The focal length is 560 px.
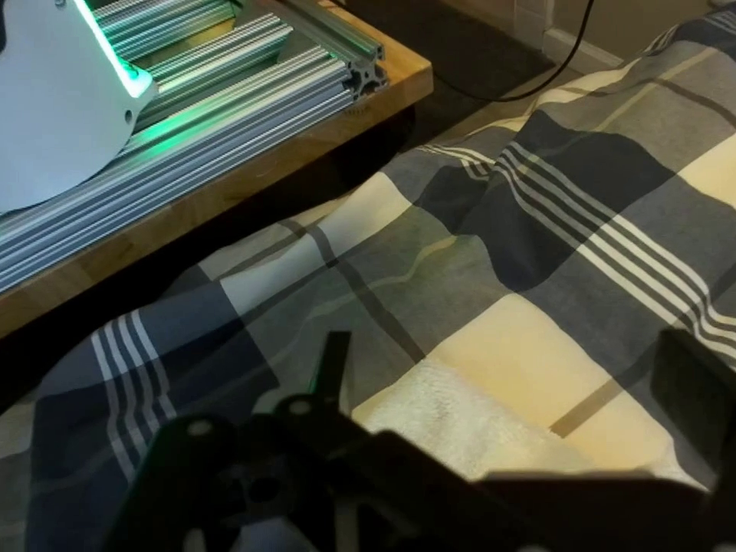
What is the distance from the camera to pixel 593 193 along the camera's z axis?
370 mm

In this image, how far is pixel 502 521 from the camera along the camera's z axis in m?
0.074

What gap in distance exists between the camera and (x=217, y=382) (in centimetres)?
35.5

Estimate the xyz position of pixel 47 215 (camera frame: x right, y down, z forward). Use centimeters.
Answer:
(-23.2, -4.4, 42.3)

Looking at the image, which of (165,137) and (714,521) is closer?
(714,521)

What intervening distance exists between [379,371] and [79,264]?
0.244 meters

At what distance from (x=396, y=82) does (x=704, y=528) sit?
0.464 m

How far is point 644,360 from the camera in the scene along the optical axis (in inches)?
12.08

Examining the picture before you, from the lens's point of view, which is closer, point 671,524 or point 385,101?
point 671,524

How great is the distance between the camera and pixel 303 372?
32.8 centimetres

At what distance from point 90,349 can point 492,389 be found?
0.277m

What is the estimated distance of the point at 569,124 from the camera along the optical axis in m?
0.432

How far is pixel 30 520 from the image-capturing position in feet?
1.017

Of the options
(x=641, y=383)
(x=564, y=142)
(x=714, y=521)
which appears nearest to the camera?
(x=714, y=521)

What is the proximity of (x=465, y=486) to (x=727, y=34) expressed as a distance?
53.4cm

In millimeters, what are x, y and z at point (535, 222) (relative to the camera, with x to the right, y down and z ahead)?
(111, -35, 367)

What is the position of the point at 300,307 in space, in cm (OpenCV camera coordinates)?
(-4.4, 2.1, 37.8)

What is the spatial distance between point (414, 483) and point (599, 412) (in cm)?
23.0

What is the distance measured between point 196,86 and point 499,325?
14.02 inches

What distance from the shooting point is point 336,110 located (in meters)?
0.478

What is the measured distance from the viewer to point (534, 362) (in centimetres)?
30.3

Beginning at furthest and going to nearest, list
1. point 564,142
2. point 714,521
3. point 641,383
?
1. point 564,142
2. point 641,383
3. point 714,521

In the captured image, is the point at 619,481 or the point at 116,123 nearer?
the point at 619,481
